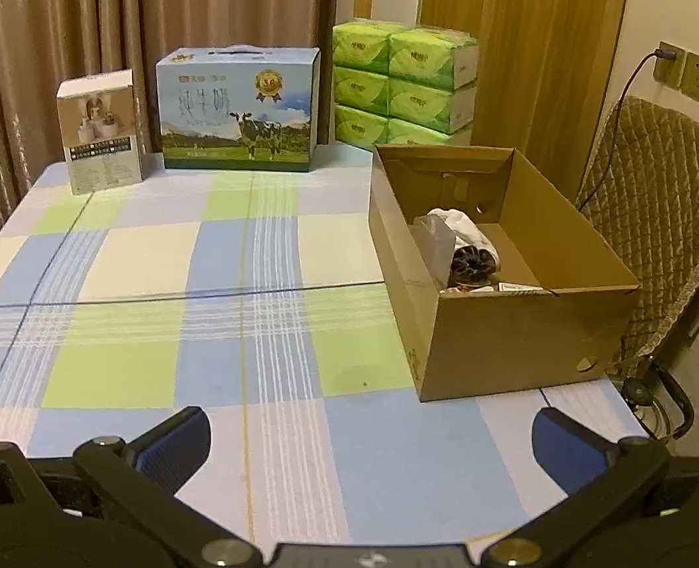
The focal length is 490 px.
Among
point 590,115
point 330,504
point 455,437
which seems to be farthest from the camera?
point 590,115

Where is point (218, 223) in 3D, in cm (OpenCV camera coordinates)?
(-19.2, -8.9, 70.6)

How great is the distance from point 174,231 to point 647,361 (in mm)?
777

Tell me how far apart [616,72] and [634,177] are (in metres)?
0.286

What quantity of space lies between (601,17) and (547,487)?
1.009 meters

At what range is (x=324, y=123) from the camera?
39.10 inches

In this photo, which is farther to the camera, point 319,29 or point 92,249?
point 319,29

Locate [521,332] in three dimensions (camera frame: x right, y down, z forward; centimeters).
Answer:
(15.3, 4.3, 42.1)

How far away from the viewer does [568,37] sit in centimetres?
91.1

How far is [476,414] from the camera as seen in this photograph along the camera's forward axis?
449 millimetres

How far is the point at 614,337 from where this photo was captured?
446mm

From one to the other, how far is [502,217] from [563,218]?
0.570 feet

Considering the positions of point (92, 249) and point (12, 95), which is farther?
point (12, 95)

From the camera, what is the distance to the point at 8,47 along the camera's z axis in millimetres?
1239

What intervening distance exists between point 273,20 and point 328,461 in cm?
155.1

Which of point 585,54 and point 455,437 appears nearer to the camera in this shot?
point 455,437

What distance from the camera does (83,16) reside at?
1.270 m

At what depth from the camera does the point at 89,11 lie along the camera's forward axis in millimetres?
1265

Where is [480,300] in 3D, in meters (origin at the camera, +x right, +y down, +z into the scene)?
(0.106, 0.013, 0.392)

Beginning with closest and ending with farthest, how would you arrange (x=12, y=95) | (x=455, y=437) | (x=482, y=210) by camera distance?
1. (x=455, y=437)
2. (x=482, y=210)
3. (x=12, y=95)

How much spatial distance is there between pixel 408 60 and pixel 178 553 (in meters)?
0.844

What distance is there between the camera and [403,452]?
41.3 centimetres

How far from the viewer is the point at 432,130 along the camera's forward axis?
83.2 cm
